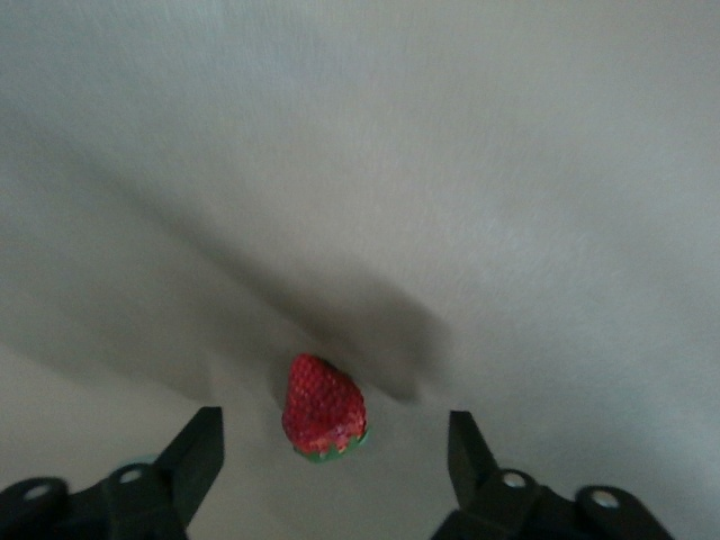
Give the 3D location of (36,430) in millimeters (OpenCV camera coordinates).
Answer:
(-129, 61, 170)

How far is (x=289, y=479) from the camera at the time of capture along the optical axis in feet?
0.584

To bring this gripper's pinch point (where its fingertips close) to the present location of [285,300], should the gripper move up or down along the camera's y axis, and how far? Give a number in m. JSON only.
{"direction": "up", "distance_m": 0.053}

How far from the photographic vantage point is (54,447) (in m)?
0.172

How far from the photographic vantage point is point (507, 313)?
0.534ft

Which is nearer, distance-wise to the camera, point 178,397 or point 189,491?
point 189,491

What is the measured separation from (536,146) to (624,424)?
0.388ft

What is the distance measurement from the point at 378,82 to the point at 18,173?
126 millimetres

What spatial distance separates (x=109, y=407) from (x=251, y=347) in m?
0.062

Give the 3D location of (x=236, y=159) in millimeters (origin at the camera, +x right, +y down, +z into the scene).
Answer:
(-43, -39, 147)

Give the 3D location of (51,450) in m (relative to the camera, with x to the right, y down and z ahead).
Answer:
(-0.125, 0.070, 0.172)

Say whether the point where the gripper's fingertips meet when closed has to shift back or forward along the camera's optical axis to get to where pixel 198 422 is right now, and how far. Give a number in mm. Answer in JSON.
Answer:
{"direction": "back", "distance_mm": 26}

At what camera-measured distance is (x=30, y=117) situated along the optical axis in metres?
0.143

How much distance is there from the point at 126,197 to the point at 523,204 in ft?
0.453

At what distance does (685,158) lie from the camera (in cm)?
15.0

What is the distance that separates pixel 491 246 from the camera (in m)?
0.156

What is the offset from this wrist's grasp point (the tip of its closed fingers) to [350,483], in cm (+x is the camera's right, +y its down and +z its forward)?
(0.5, 2.4, 1.5)

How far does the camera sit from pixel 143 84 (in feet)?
0.463

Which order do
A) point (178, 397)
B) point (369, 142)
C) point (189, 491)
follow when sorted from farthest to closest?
point (178, 397) > point (369, 142) > point (189, 491)

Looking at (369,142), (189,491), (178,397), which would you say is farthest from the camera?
(178,397)

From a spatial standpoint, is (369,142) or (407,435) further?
(407,435)

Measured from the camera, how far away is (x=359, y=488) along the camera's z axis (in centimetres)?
18.0

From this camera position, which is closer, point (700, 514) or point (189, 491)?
point (189, 491)

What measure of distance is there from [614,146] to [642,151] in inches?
0.40

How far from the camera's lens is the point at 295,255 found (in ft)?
0.511

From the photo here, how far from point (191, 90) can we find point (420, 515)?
0.611 ft

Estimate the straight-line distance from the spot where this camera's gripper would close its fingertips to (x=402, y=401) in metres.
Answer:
0.029
